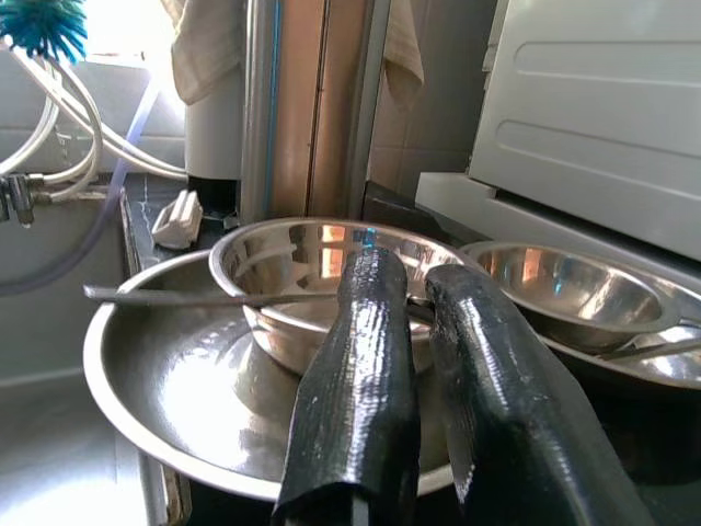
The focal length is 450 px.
Distance of pixel column 532, row 281 from the lens?
Answer:
30.6 cm
Camera distance of pixel column 287, row 50?
Answer:
32.3 cm
I need the depth offset of pixel column 253, row 208 relative to pixel column 159, row 345, please.
Answer:
16.3 cm
Please tell me the depth of pixel column 254, row 128 as seen from the camera.
Answer:
35.1 cm
